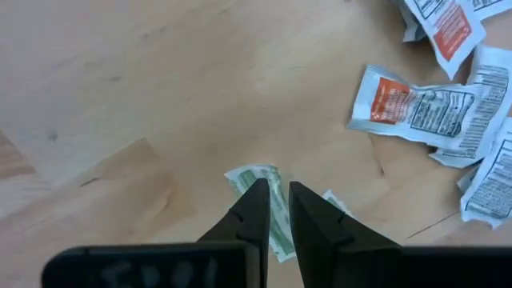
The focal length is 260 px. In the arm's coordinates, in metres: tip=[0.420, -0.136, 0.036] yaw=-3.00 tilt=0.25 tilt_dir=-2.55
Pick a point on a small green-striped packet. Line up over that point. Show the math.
Small green-striped packet: pixel (242, 176)
Going straight down, the gripper lands at: (268, 173)
Gap right in the image ≈ -0.013 m
Gap up in the image ≈ -0.001 m
Image right, in the arm's axes = (cos(yaw), sin(yaw)) = (cos(-3.00), sin(-3.00)) = (-0.990, -0.141)
Image up, in the arm's axes = (-sin(yaw), cos(yaw)) = (0.141, -0.990)
Move = gap right × image right + gap up × image up = -0.013 × (-0.990, -0.141) + (-0.001) × (0.141, -0.990) = (0.013, 0.003) m
New position = tip + move = (0.420, -0.136) + (0.013, 0.003) = (0.433, -0.133) m
Length of the move = √(0.013² + 0.003²) = 0.013 m
Lined up to begin with (within 0.02 m)? 0.013 < 0.02, so yes
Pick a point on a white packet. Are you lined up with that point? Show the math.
White packet: pixel (408, 111)
Going straight down, the gripper lands at: (268, 173)
Gap right in the image ≈ 0.069 m
Gap up in the image ≈ 0.031 m
Image right, in the arm's axes = (cos(yaw), sin(yaw)) = (cos(-3.00), sin(-3.00)) = (-0.990, -0.141)
Image up, in the arm's axes = (-sin(yaw), cos(yaw)) = (0.141, -0.990)
Move = gap right × image right + gap up × image up = 0.069 × (-0.990, -0.141) + 0.031 × (0.141, -0.990) = (-0.064, -0.040) m
New position = tip + move = (0.420, -0.136) + (-0.064, -0.040) = (0.356, -0.176) m
Length of the move = √((-0.064)² + (-0.040)²) = 0.075 m
Lined up (within 0.02 m)? 0.075 ≥ 0.02, so no
